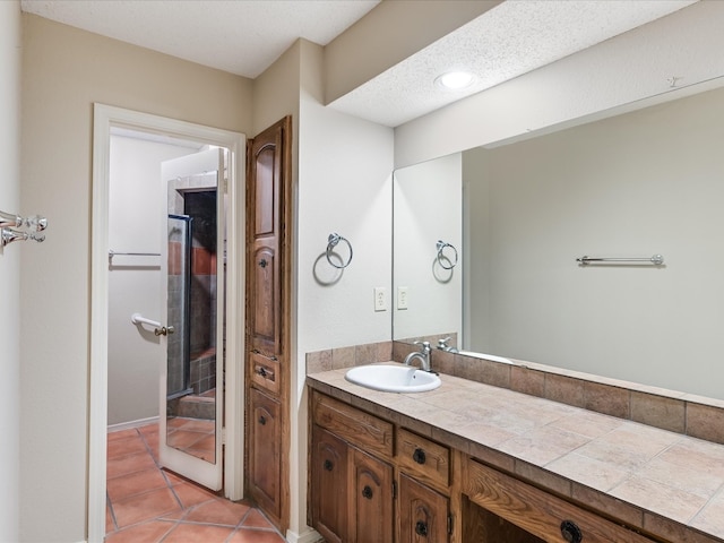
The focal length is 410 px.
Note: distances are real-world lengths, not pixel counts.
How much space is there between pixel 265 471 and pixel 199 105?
79.1 inches

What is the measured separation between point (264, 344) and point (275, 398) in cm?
29

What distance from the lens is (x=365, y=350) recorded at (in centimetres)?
222

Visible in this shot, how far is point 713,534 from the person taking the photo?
2.66 feet

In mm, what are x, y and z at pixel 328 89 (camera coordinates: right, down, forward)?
(-165, -899, 2031)

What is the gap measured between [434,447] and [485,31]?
1.45m

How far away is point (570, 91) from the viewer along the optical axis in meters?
1.61

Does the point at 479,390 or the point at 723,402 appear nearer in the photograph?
the point at 723,402

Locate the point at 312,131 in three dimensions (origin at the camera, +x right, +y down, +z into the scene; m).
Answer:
(-0.24, -0.69, 2.01)

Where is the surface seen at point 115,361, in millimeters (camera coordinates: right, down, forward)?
(-2012, 736, 3354)

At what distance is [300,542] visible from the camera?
6.44ft

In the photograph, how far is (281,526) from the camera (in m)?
2.05

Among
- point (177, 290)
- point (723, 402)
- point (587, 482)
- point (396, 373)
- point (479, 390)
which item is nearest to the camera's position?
point (587, 482)

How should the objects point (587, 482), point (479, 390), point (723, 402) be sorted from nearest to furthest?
point (587, 482) < point (723, 402) < point (479, 390)

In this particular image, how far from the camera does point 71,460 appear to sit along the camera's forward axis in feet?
6.15

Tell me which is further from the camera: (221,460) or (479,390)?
(221,460)

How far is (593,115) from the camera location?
1557 millimetres

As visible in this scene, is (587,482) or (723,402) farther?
(723,402)

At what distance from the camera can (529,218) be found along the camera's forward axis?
1.81 metres

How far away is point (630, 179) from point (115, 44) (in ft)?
7.70

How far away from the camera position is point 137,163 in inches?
136

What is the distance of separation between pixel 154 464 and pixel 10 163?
2182 millimetres

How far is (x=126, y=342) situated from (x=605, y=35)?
12.2 feet
